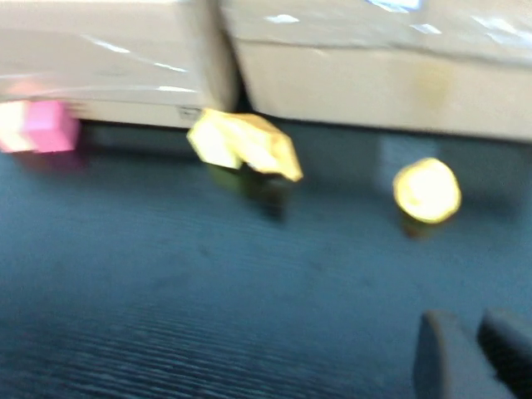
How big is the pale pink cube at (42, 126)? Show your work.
Real span ≈ 5.7 cm
Edges: (23, 126), (79, 126)
Span in pixels = 79 − 23 = 56 px
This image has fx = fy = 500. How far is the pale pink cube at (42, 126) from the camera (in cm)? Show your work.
Depth = focal length × real span ÷ span in pixels = 500 × 5.7 ÷ 56 = 50.9 cm
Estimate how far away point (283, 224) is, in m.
0.45
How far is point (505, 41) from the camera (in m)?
0.38
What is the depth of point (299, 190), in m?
0.47
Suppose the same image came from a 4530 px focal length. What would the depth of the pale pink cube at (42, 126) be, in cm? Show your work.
Depth = focal length × real span ÷ span in pixels = 4530 × 5.7 ÷ 56 = 461.1 cm
